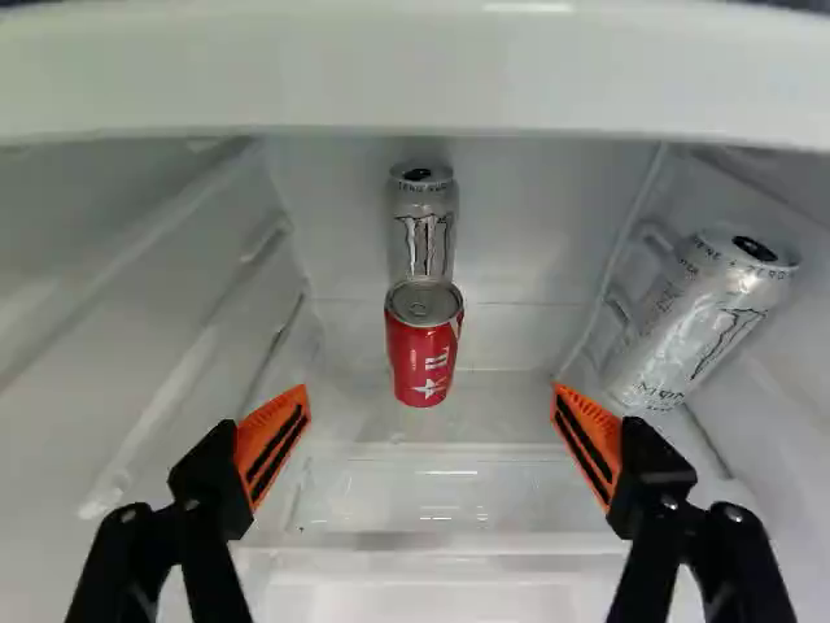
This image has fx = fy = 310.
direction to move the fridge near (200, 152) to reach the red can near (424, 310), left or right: right
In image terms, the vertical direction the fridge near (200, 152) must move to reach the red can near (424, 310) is down.
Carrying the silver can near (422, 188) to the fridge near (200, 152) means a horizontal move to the left in the frame.
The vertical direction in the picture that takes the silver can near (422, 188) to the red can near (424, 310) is down.
